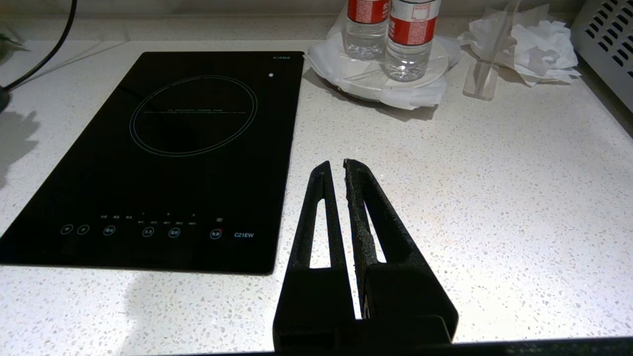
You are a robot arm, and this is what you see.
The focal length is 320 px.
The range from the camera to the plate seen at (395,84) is 48.4 centimeters.
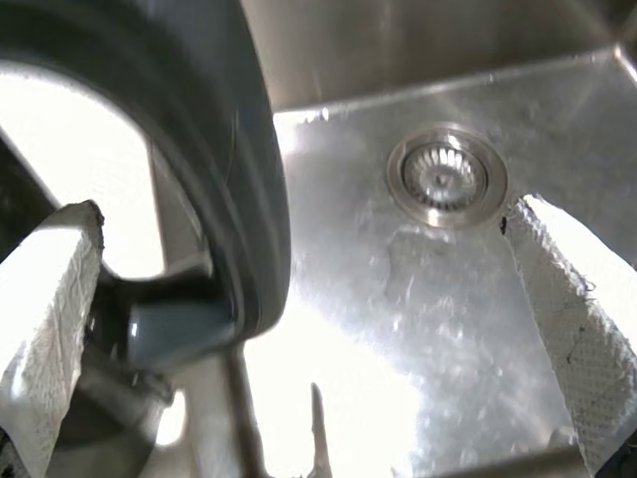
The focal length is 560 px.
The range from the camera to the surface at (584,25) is 59.7 centimeters.
